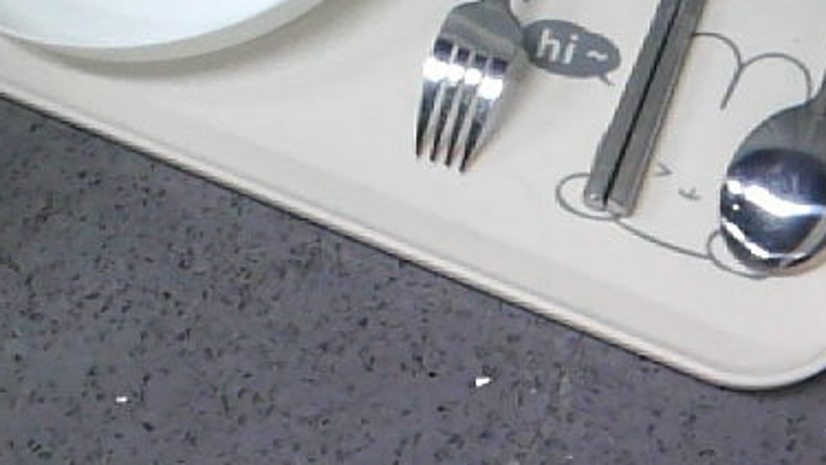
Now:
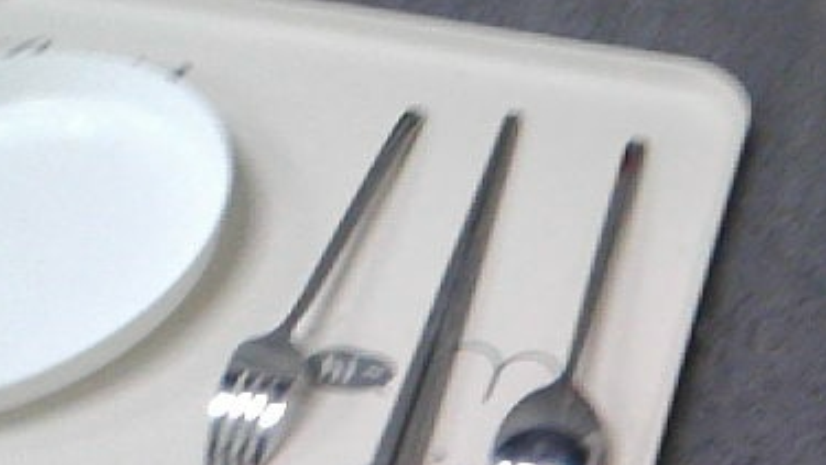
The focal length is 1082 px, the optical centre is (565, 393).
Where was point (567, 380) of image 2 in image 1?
[823, 96]
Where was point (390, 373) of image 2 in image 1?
[617, 58]
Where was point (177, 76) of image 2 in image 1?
out of view
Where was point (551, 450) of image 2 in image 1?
[792, 175]
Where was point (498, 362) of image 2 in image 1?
[742, 60]
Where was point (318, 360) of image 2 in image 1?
[536, 31]
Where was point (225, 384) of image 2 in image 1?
[437, 54]
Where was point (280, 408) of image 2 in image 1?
[495, 91]
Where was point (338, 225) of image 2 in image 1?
out of view
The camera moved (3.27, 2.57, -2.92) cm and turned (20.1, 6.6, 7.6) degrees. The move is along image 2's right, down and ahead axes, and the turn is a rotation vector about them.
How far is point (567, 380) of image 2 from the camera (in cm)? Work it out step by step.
Match in image 1: (823, 96)
Lens distortion: small
Without the rotation = (823, 96) rotated by (-20.1, -6.6, -7.6) degrees = (672, 463)
Parallax in x = 672 − 567 = 105 px
Pixels from centre = 672 − 565 = 107 px
Depth = (focal length × move right − pixels from centre × move ahead) ÷ parallax = (1082 × 3.27 − 107 × (-2.92)) ÷ 105 = (3538.14 − (-312.44)) ÷ 105 = 3850.58 ÷ 105 = 36.7 cm
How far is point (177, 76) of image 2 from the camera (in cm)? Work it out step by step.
Match in image 1: out of view, so can't triangulate
Depth ≈ 47.7 cm
